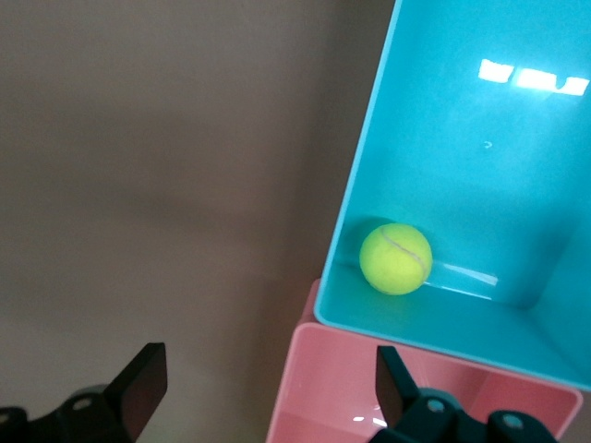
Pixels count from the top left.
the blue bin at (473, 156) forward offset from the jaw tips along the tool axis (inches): 8.1
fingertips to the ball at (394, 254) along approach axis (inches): 6.9
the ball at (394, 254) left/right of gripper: right
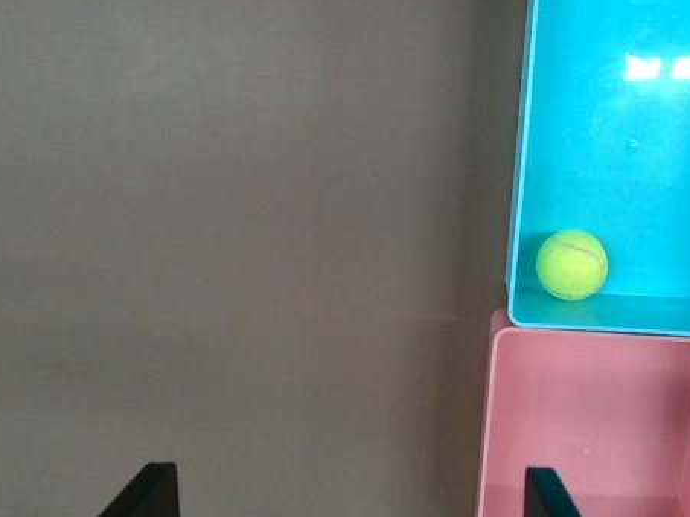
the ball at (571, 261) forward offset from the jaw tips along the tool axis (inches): 14.9
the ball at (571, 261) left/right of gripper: right
